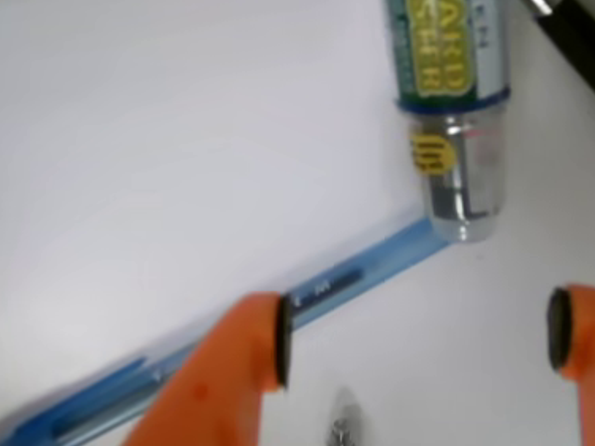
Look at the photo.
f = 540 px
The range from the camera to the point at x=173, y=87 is 0.103 metres.
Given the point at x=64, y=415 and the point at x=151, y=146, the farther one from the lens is the point at x=64, y=415.
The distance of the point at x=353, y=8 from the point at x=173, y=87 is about 0.038 metres.
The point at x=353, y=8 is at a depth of 0.101 metres.
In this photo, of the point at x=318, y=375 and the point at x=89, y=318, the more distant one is the point at x=318, y=375.
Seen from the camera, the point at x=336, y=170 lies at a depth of 0.118 metres.
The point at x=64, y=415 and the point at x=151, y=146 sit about 0.069 metres from each other.
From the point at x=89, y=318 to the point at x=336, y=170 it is 0.063 metres.
